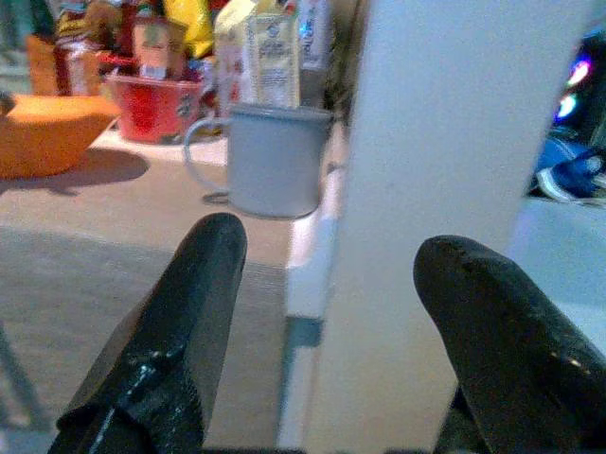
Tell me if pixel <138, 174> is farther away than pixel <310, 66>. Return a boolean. false
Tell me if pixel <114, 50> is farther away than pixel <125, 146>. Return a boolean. true
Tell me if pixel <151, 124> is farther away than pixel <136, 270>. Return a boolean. true
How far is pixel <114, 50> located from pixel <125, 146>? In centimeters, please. 22.1
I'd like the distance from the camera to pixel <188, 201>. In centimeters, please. 32.6
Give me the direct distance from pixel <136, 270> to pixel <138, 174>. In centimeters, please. 18.6
